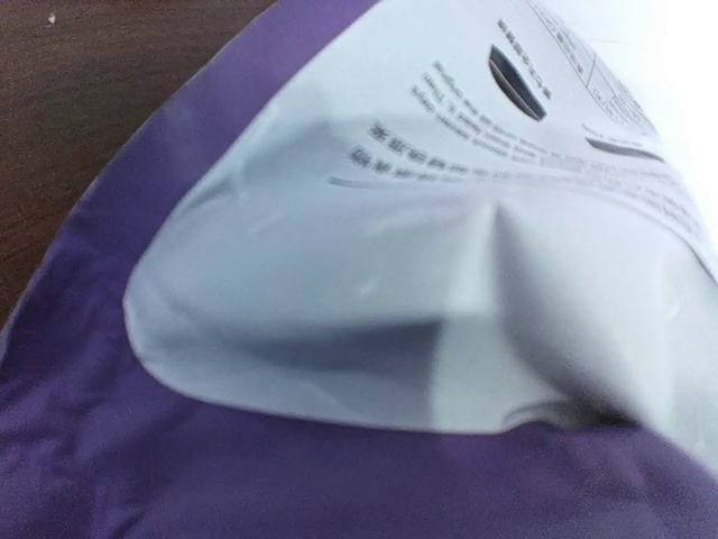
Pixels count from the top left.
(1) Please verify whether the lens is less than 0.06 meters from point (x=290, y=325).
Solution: No.
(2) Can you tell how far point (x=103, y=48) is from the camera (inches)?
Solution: 4.1
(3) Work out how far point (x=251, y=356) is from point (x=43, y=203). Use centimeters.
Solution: 8.6
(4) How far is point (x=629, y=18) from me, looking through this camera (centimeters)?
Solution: 36.9
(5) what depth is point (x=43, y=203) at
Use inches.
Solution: 3.4
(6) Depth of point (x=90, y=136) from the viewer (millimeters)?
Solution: 101
